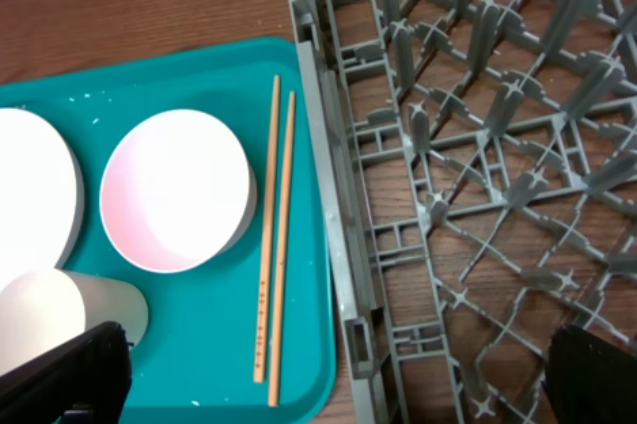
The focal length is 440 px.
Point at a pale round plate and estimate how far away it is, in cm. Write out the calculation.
Pixel: (179, 181)
Edges: (104, 226), (245, 155)
Size in the image = √((245 − 104)² + (226 − 155)²) = 158 px
True size ≈ 11.8 cm
Depth = focal length × true size / size in the image = 440 × 11.8 / 158 = 32.9 cm
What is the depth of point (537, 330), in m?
0.295
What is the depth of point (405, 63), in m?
0.295
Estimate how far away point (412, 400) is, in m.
0.303
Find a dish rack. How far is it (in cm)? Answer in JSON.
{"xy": [538, 76], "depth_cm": 32.8}
